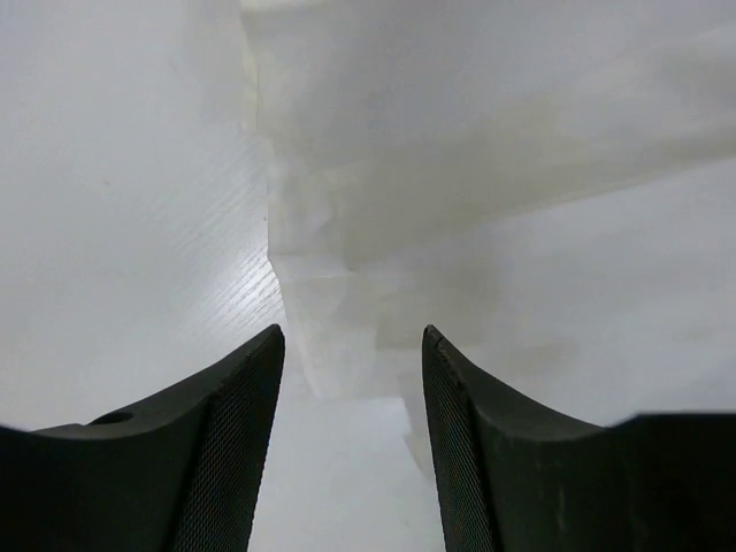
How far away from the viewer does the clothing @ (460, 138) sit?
Measured from the camera, the clothing @ (460, 138) is 22.0 cm away.
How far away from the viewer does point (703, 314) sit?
Measured from the camera, point (703, 314) is 24.7 cm away.
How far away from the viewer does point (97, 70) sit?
Measured from the camera, point (97, 70) is 21.3 cm away.
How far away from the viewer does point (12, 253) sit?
Measured from the camera, point (12, 253) is 24.5 cm away.
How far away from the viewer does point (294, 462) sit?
Measured from the camera, point (294, 462) is 28.8 cm away.
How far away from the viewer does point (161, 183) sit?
Measured from the camera, point (161, 183) is 23.0 cm away.
